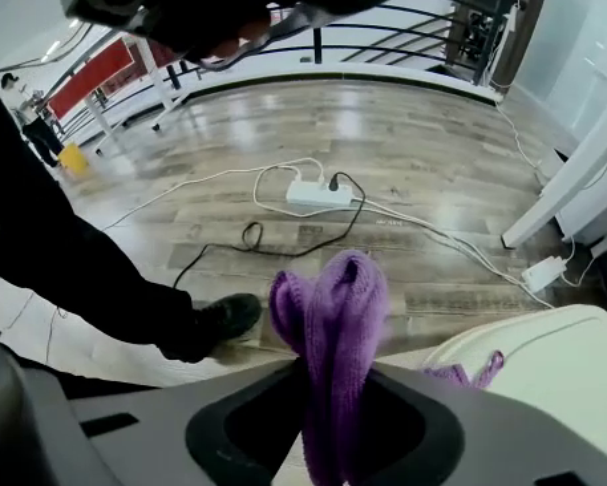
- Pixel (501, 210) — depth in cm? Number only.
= 60.2
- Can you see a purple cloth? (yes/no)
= yes
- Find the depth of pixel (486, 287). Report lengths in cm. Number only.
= 45.9
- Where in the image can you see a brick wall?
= brick wall not found
